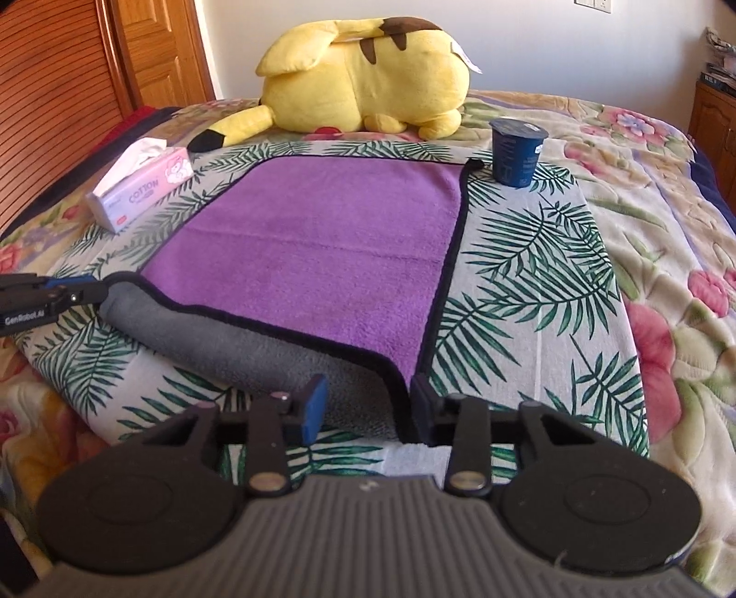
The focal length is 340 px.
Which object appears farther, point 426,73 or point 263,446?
point 426,73

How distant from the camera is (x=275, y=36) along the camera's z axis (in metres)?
1.239

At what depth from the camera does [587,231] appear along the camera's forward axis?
27.9 centimetres

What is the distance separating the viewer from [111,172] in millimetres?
320

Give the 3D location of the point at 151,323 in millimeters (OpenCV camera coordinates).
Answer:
(-165, 15, 217)

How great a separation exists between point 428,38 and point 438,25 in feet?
3.245

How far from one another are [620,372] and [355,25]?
1.982 ft

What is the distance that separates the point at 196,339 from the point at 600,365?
0.267 m

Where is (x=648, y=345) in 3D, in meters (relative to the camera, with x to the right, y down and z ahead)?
(0.225, 0.034, 0.206)

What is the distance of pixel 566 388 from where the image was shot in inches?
6.91

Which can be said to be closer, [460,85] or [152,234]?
[152,234]

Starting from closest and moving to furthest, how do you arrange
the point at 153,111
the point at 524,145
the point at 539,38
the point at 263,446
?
the point at 263,446
the point at 524,145
the point at 153,111
the point at 539,38

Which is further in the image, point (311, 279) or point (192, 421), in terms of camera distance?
point (311, 279)

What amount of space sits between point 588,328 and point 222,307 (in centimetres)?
26.6

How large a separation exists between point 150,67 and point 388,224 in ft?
5.362

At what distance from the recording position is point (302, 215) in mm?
313

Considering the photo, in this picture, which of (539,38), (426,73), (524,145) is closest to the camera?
(524,145)

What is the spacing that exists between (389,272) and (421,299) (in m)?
0.036

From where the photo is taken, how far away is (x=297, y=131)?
541mm

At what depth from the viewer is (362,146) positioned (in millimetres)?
433

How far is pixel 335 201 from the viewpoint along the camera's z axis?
32.5cm

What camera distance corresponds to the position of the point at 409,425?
15.4cm

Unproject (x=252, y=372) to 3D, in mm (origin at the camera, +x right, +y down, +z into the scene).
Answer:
(-67, 40, 183)
